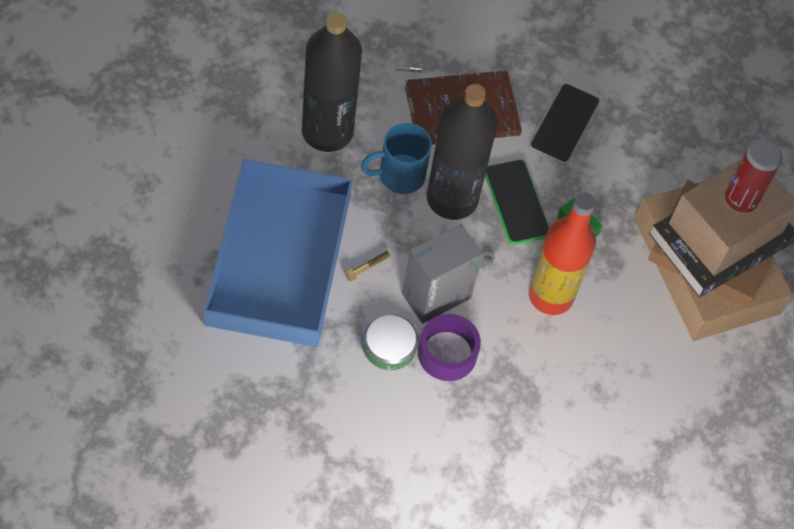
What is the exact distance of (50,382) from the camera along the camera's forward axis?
2.534 metres

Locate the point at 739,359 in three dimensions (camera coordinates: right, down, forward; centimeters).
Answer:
(54.9, 15.3, 264.7)

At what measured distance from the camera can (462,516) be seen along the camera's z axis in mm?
2486

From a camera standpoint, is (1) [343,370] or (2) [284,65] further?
(2) [284,65]

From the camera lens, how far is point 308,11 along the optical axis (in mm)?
2899

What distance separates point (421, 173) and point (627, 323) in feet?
1.356

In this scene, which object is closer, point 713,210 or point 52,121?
point 713,210

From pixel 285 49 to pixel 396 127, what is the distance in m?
0.296

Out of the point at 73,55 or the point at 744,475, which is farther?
the point at 73,55

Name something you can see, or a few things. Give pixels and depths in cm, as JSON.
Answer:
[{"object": "bottle", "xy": [331, 85], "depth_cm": 259.2}, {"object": "can", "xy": [753, 176], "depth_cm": 242.1}]

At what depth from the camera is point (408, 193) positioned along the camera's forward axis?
2739mm

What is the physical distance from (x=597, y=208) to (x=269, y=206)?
21.52 inches

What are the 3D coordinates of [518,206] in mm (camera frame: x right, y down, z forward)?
(202, -97, 2738)

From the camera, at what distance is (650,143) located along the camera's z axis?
111.32 inches

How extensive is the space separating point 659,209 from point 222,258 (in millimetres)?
711

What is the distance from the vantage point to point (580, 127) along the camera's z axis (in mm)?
2821

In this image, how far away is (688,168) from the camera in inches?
110.63

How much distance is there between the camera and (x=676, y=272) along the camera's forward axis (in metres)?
2.626
